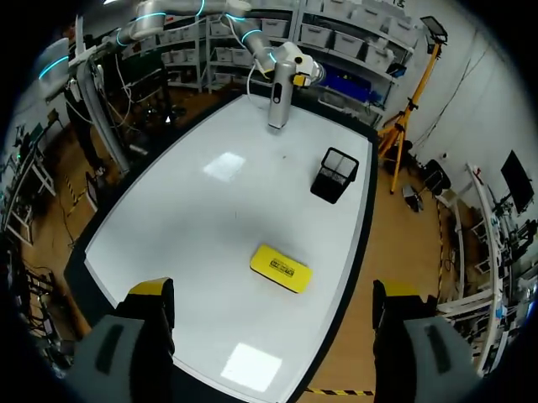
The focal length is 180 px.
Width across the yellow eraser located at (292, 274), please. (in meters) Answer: 0.05 meters
